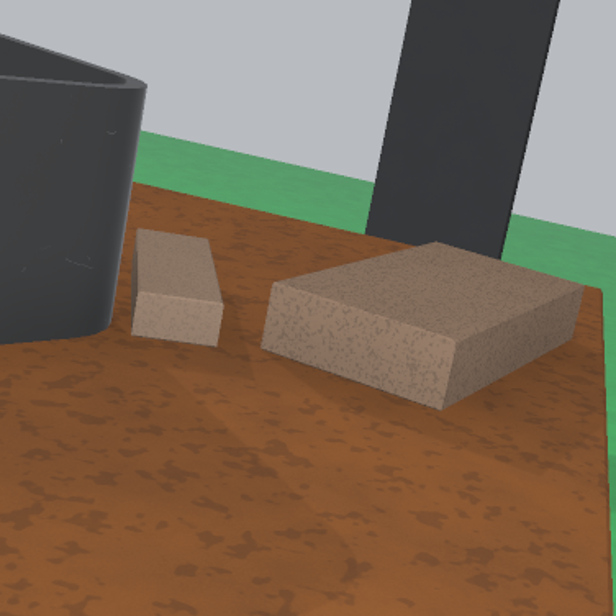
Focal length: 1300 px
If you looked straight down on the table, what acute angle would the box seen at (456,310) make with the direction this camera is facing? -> 26°.
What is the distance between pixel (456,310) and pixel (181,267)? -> 0.130 m.
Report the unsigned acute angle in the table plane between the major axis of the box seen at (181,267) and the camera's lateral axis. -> 83°.
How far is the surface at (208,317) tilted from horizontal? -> 90°.
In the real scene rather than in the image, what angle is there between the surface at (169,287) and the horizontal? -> 1°.
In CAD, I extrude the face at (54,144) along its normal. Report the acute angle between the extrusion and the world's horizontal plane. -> 0°.
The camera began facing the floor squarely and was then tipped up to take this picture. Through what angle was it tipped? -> 75°.
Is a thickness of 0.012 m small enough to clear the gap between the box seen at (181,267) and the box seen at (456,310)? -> Yes.
